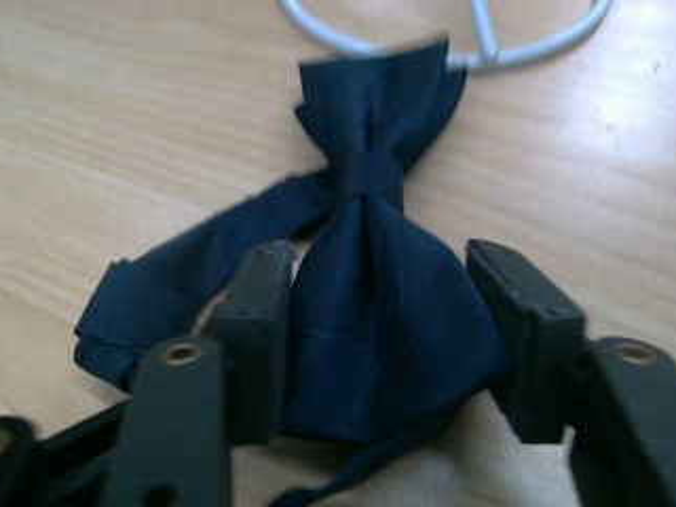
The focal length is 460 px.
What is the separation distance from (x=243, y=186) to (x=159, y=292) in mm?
50

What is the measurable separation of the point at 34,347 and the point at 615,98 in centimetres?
18.4

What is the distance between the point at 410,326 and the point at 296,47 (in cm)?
13.0

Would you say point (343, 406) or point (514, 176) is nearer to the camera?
point (343, 406)

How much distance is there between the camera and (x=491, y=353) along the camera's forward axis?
0.245ft

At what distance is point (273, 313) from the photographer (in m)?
0.069

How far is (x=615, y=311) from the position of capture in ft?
0.357

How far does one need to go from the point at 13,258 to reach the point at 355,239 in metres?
0.099

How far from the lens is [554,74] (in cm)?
15.5

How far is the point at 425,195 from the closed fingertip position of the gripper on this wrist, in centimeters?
3.3

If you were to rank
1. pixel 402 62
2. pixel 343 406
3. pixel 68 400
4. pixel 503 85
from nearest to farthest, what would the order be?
pixel 343 406, pixel 68 400, pixel 402 62, pixel 503 85

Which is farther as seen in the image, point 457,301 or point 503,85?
point 503,85

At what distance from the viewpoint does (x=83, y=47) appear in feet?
0.583

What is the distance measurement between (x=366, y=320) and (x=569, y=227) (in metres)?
0.070

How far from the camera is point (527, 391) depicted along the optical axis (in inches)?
2.78

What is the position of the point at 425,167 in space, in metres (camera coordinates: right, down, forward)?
(0.026, -0.025, 0.134)

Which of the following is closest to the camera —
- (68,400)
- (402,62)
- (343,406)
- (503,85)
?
(343,406)

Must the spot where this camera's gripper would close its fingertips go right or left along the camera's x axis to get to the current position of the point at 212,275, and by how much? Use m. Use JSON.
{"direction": "left", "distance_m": 0.038}

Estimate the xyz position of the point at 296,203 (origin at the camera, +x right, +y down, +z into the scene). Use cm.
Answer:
(-1.0, -1.2, 11.4)

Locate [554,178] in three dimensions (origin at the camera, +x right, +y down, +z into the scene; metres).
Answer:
(0.062, -0.022, 0.131)

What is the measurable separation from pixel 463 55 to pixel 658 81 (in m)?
0.065

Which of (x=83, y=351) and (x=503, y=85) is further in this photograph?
(x=503, y=85)

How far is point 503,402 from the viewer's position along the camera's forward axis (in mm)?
76

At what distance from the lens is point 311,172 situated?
0.122 m

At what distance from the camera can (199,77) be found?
0.164 meters

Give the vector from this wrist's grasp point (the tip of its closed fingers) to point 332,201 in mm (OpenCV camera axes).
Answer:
(-11, -19, 1)

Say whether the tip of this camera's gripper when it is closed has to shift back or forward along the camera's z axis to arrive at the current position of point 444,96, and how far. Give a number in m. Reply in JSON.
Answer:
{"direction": "forward", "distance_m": 0.019}
